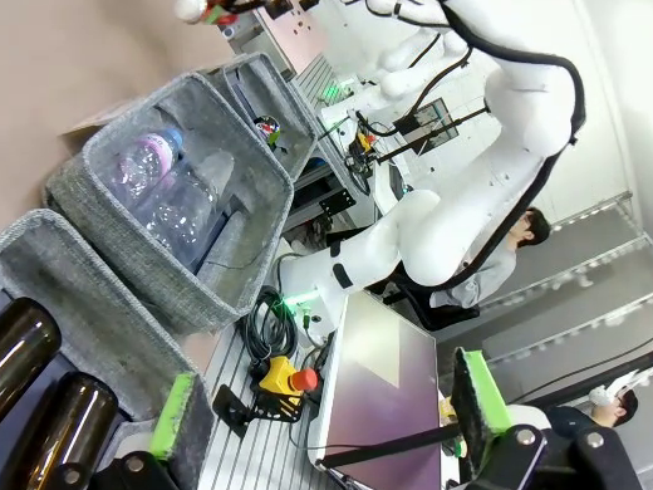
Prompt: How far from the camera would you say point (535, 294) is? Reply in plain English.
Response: From the viewpoint of this photo, point (535, 294) is 10.9ft away.

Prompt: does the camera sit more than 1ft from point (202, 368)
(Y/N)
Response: Y.

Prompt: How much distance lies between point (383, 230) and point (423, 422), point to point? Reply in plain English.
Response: The 3D distance between point (383, 230) and point (423, 422) comes to 1.7ft.

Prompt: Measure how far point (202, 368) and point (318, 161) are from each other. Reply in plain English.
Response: Taking depth into account, point (202, 368) and point (318, 161) are 6.1ft apart.

